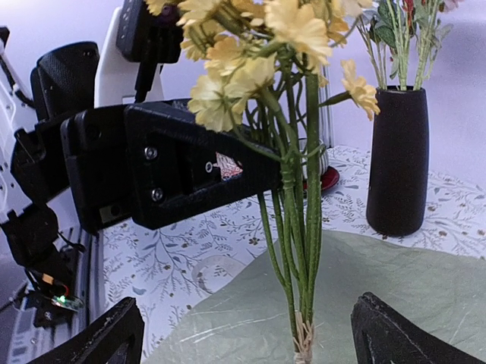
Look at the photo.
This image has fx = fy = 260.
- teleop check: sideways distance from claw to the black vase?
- 207 mm right
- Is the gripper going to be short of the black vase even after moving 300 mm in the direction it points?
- nope
